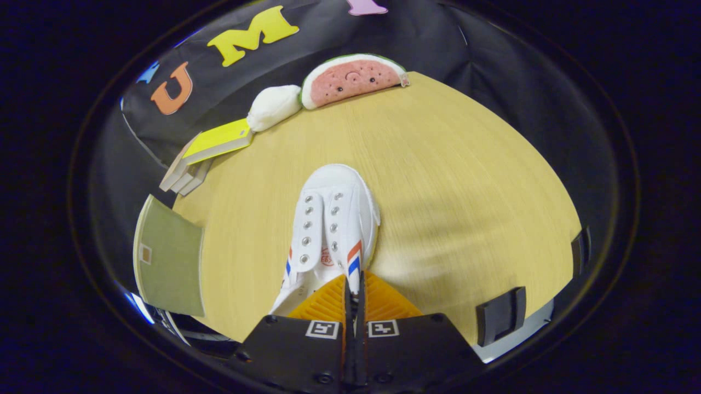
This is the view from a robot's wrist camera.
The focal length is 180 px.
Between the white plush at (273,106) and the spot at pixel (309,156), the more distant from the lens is the white plush at (273,106).
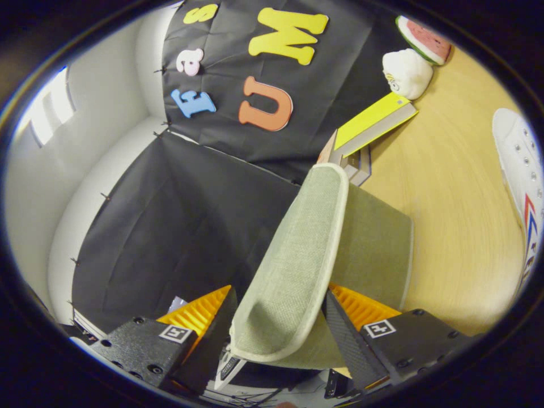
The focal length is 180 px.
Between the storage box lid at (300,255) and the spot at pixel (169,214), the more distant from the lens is the spot at pixel (169,214).
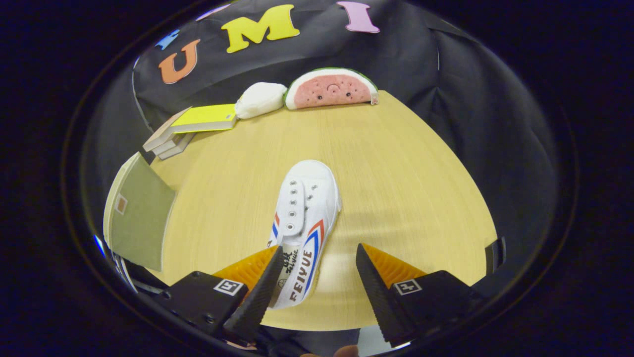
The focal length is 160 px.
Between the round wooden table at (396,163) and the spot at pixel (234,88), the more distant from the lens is the spot at pixel (234,88).
